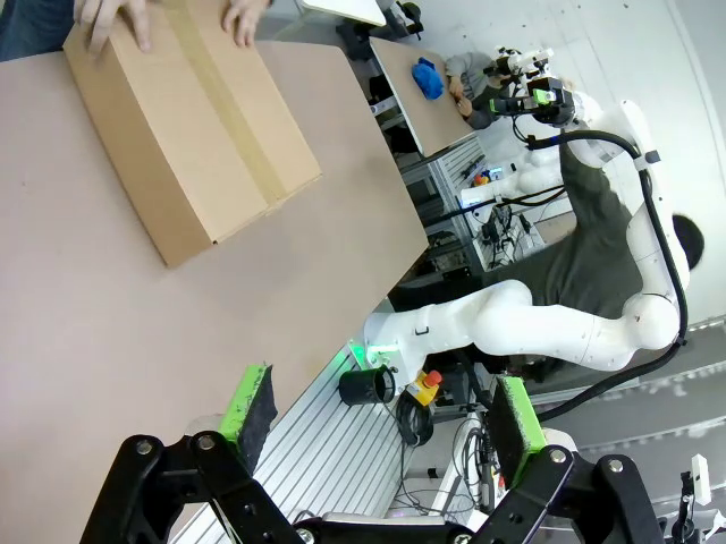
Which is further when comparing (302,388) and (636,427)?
(636,427)

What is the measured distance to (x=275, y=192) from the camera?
1.733 ft

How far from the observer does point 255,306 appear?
588 mm

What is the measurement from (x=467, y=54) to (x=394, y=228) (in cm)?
209.4

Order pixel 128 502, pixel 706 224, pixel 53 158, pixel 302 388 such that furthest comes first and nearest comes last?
pixel 706 224 → pixel 302 388 → pixel 53 158 → pixel 128 502

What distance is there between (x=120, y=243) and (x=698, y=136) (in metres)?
3.405

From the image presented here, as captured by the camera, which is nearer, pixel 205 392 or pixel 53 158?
pixel 53 158

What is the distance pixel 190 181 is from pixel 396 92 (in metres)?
1.419

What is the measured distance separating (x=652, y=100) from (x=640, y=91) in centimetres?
11.6

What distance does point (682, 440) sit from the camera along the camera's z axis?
216.9cm

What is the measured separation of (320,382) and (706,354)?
11.480ft

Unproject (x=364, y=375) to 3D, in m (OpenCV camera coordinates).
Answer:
(0.002, 0.215, 0.893)

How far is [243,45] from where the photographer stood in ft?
1.675

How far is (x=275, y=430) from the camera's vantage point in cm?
72.7

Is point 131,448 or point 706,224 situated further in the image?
point 706,224

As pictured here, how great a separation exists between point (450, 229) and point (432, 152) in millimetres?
373

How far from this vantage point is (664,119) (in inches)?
89.14

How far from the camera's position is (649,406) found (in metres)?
2.661

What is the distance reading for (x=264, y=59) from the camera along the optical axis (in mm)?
727

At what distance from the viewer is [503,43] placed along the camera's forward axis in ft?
8.466

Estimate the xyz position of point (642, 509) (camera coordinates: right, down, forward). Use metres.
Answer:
(0.065, 0.054, 0.069)

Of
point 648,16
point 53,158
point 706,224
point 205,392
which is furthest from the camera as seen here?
point 706,224

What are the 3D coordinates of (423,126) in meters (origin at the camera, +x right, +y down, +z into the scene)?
(0.272, -0.687, 1.764)
